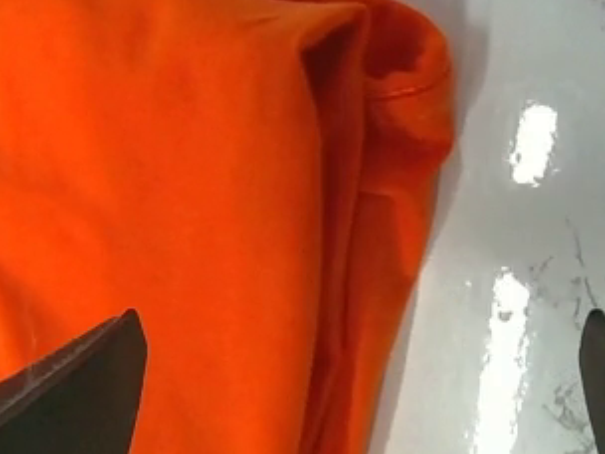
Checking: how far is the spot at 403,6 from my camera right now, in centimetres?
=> Around 18.0 cm.
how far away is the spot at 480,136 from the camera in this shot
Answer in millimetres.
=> Around 184 mm.
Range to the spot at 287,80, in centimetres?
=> Around 16.5 cm.
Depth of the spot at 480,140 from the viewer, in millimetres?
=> Around 184 mm.
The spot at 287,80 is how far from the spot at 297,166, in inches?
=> Around 0.7 in.
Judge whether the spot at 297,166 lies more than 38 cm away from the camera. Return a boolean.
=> False
